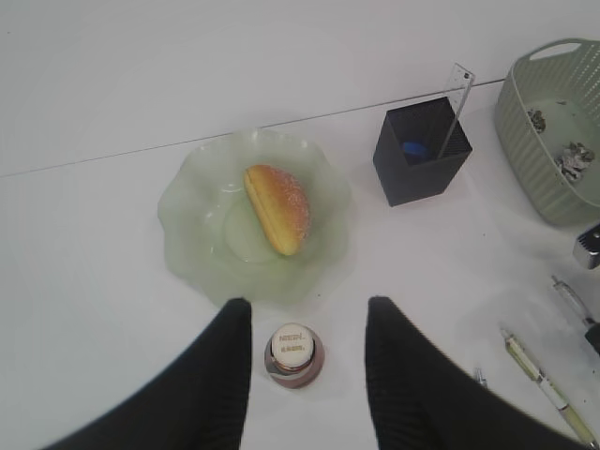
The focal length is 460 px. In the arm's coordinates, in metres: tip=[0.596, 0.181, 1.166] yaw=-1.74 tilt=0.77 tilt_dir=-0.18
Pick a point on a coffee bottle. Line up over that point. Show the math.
Coffee bottle: pixel (293, 354)
Spot straight below the gripper: (301, 385)
Offset right in the picture ≈ -0.006 m
Offset up in the picture ≈ 0.018 m
Picture right, in the arm's axes = (cos(yaw), sin(yaw)) = (cos(-1.74), sin(-1.74)) = (-0.168, -0.986)
Picture up, in the arm's axes = (-sin(yaw), cos(yaw)) = (0.986, -0.168)
Move = offset right × picture right + offset up × picture up = -0.006 × (-0.168, -0.986) + 0.018 × (0.986, -0.168) = (0.019, 0.003) m
Target = tip + move = (0.596, 0.181) + (0.019, 0.003) = (0.615, 0.184) m
Length of the move = √(0.019² + 0.003²) = 0.019 m
Lined up to begin with (within 0.02 m)? 0.019 < 0.02, so yes
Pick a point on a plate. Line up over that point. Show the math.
Plate: pixel (187, 225)
Spot straight below the gripper: (301, 385)
Offset right in the picture ≈ -0.131 m
Offset up in the picture ≈ 0.172 m
Picture right, in the arm's axes = (cos(yaw), sin(yaw)) = (cos(-1.74), sin(-1.74)) = (-0.168, -0.986)
Picture up, in the arm's axes = (-sin(yaw), cos(yaw)) = (0.986, -0.168)
Move = offset right × picture right + offset up × picture up = -0.131 × (-0.168, -0.986) + 0.172 × (0.986, -0.168) = (0.192, 0.100) m
Target = tip + move = (0.596, 0.181) + (0.192, 0.100) = (0.788, 0.281) m
Length of the move = √(0.192² + 0.100²) = 0.216 m
Lined up to begin with (within 0.02 m)? 0.216 ≥ 0.02, so no
